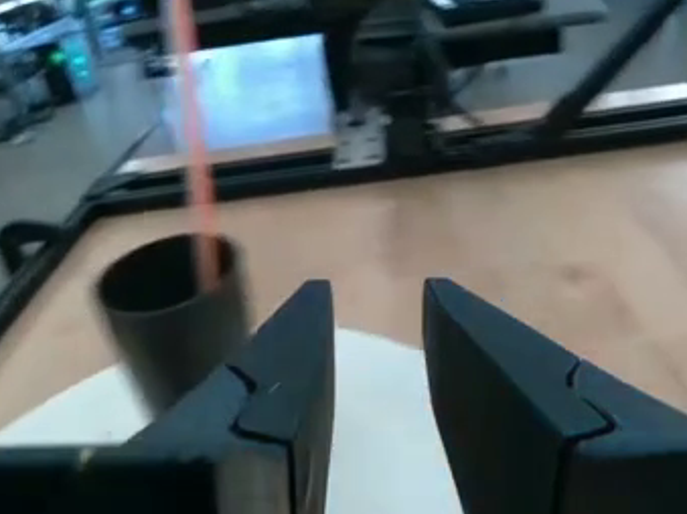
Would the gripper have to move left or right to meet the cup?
left
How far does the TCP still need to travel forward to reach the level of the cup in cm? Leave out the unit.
16.9
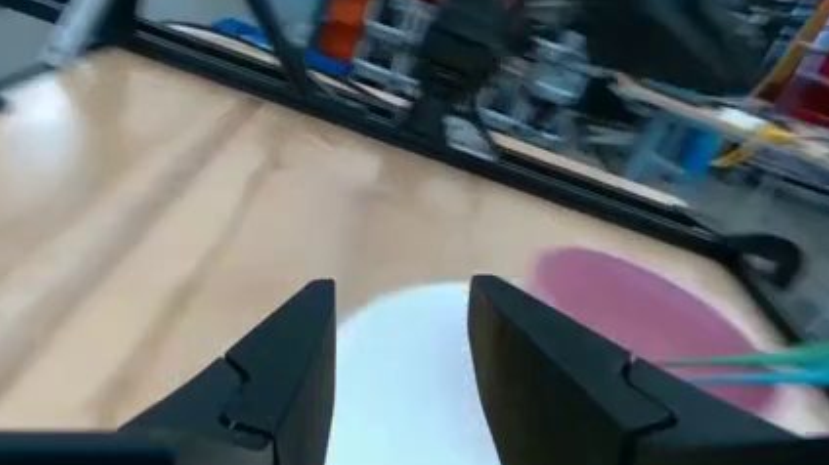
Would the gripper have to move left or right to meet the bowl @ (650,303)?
right
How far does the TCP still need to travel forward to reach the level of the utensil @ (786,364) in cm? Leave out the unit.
19.8
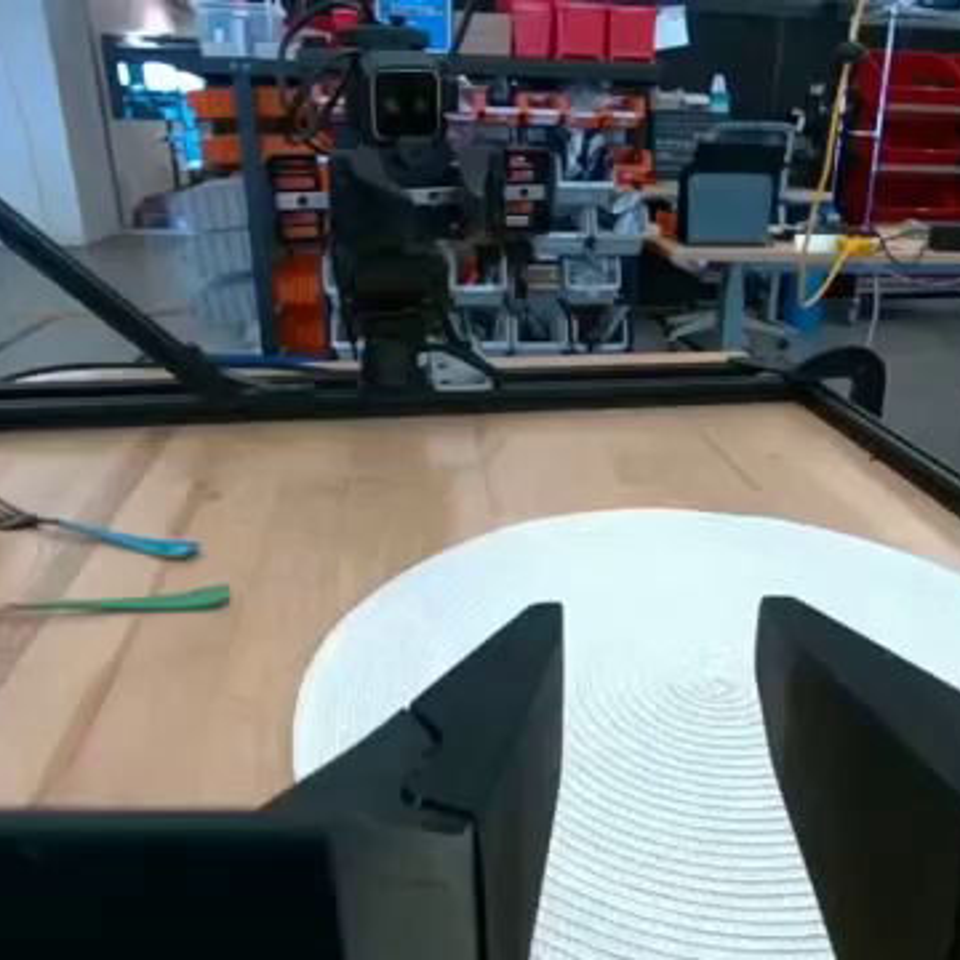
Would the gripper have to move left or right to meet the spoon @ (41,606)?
left
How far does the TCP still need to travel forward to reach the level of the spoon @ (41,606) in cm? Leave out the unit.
29.3
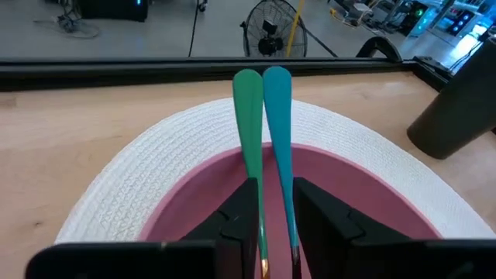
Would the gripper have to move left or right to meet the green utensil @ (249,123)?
left
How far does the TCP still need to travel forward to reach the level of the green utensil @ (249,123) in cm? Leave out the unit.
3.0
